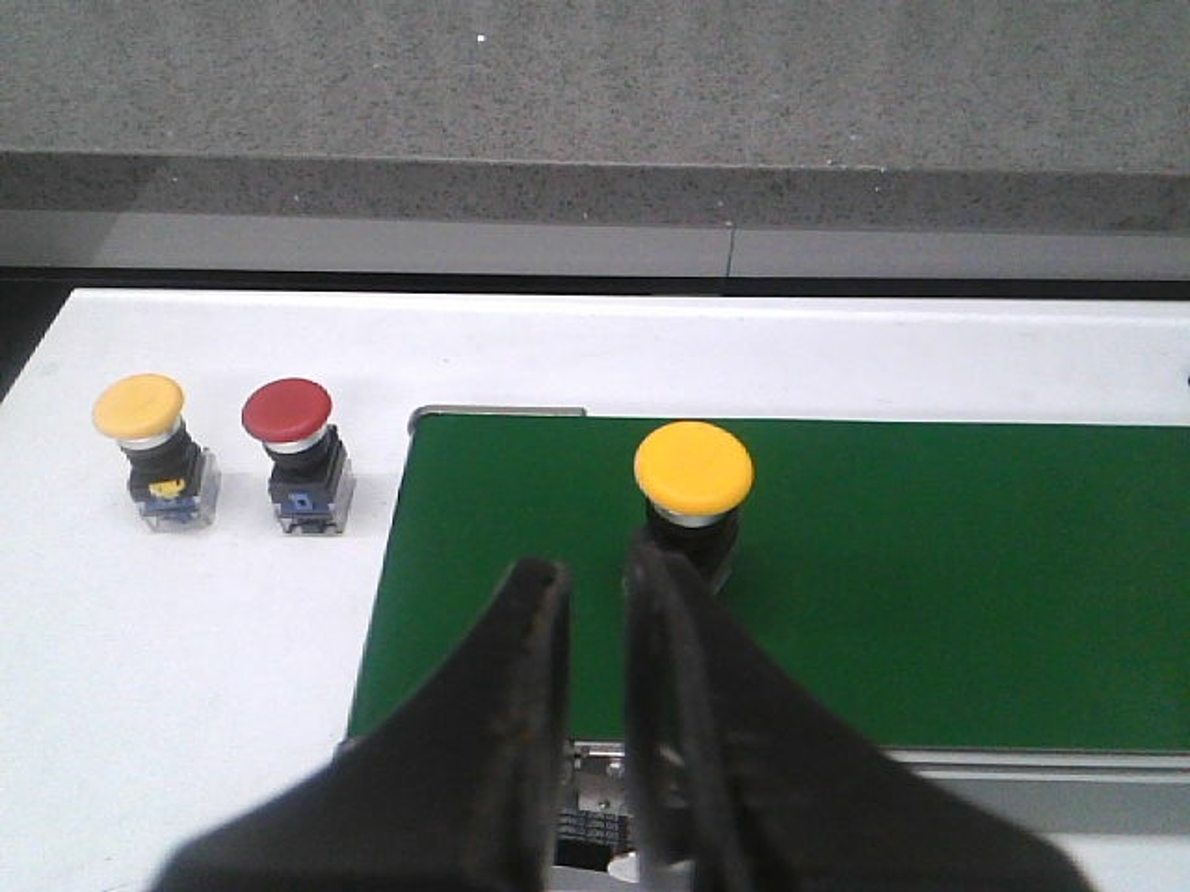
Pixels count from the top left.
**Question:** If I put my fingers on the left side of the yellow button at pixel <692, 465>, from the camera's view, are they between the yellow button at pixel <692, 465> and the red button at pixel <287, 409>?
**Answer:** yes

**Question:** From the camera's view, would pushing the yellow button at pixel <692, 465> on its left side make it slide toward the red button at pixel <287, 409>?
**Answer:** no

